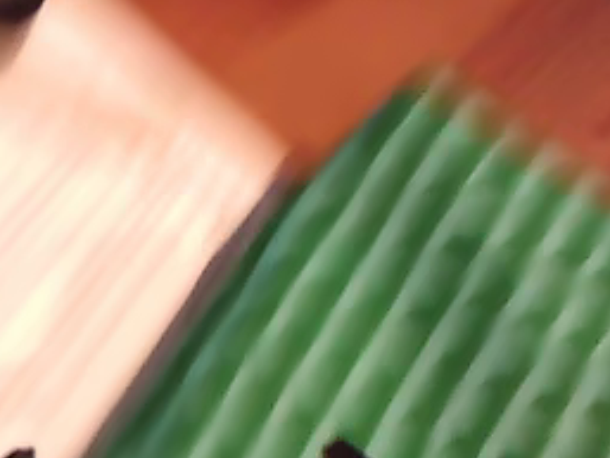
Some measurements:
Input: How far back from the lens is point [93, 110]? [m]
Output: 0.313 m.
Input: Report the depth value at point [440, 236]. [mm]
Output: 306 mm.
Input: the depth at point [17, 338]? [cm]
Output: 27.1 cm.
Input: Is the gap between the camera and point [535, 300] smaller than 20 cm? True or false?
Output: False.
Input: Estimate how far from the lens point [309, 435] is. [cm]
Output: 26.3 cm.
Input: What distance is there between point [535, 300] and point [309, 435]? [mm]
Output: 83 mm.
